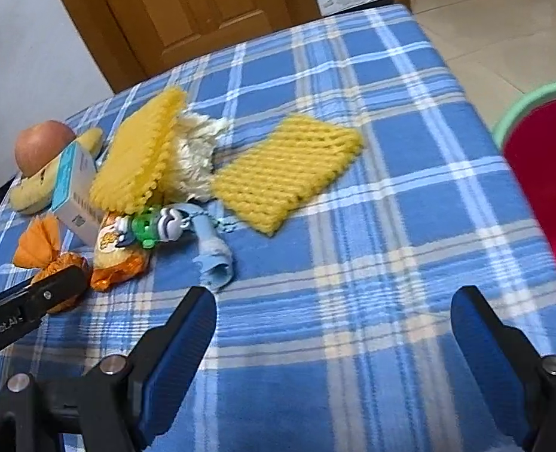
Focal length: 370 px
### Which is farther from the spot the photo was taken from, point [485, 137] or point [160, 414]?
point [485, 137]

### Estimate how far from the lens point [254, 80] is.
~32.8 cm

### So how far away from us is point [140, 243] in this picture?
~22.2 cm

